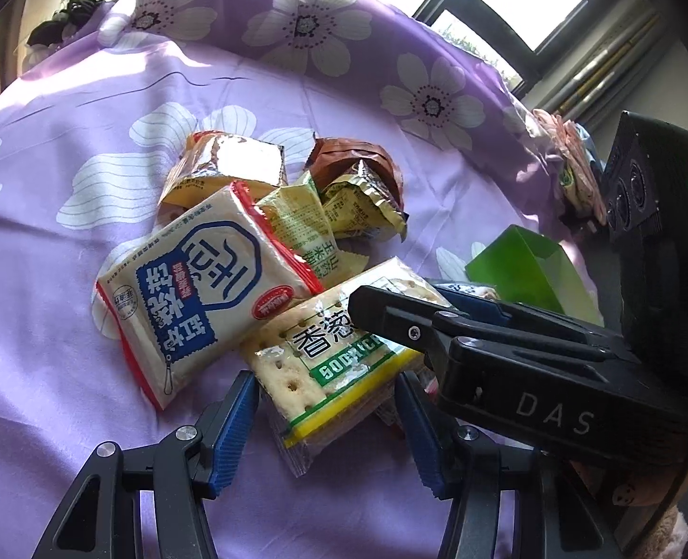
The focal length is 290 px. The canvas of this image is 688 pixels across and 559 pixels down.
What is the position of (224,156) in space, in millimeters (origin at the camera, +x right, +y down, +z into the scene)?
(-75, -81, 166)

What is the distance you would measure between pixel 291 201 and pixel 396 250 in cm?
10.7

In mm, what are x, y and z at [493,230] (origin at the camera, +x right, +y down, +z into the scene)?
(220, -75, 387)

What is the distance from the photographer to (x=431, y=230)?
0.933ft

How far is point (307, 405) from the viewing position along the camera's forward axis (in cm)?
10.3

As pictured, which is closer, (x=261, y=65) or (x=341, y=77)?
(x=261, y=65)

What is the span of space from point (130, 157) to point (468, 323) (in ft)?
0.758

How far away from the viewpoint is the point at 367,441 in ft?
0.437

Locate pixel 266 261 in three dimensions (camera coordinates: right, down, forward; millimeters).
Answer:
(-33, -8, 120)

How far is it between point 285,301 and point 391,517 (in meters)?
0.121

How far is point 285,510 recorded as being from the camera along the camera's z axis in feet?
0.307

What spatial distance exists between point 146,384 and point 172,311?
1.36 inches

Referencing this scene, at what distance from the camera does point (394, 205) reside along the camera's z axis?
0.178m

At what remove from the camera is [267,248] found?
0.122 m

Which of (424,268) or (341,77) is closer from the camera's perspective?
(424,268)

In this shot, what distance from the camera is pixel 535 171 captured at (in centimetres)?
55.6

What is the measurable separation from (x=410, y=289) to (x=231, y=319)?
3.44 inches

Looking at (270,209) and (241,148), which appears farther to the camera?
(241,148)

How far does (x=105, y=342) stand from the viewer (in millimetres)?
99

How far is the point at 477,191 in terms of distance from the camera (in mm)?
446

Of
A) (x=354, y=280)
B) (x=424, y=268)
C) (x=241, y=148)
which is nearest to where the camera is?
(x=354, y=280)

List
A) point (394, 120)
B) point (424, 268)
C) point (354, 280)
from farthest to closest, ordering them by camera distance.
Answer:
point (394, 120)
point (424, 268)
point (354, 280)

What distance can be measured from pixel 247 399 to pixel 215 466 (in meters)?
0.037
